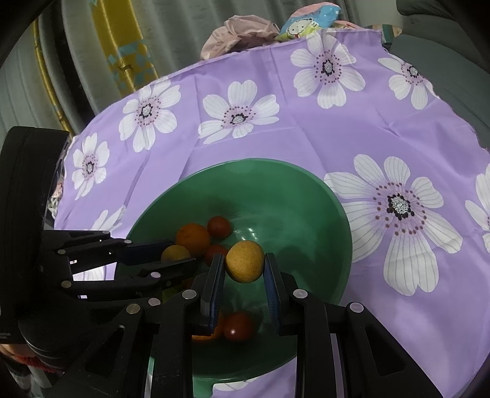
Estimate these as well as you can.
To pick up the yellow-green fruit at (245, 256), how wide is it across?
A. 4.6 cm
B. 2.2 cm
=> B
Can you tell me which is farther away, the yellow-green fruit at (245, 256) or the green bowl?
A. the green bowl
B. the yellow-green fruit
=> A
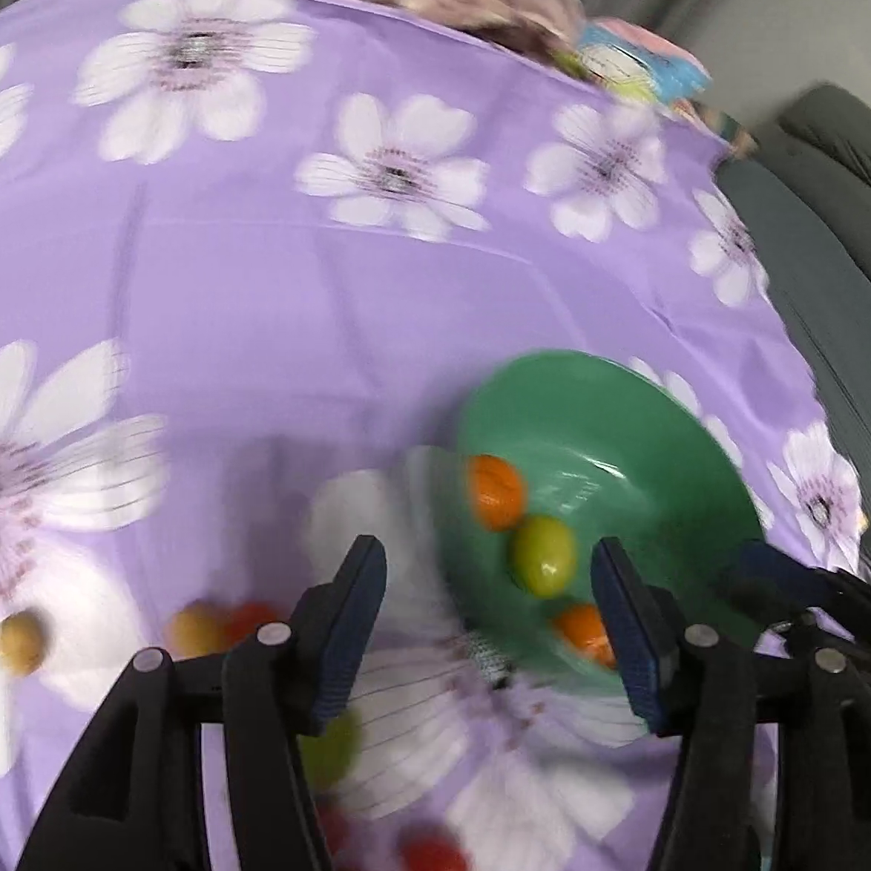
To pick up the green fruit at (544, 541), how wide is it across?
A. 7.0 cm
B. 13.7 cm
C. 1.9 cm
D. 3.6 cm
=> D
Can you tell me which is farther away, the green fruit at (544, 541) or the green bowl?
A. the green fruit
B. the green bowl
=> B
